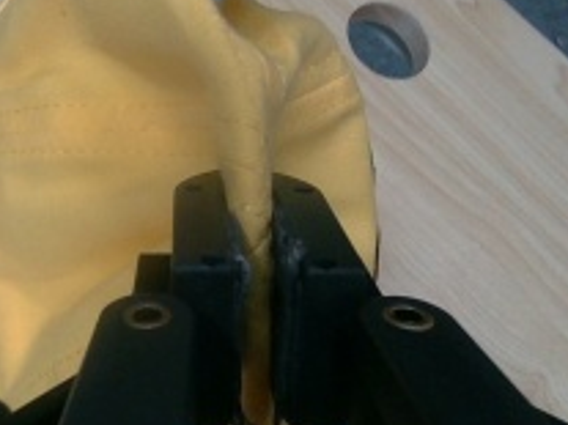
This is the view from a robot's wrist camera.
[INFO] range to the yellow fabric hat @ 53,168: 149 millimeters.
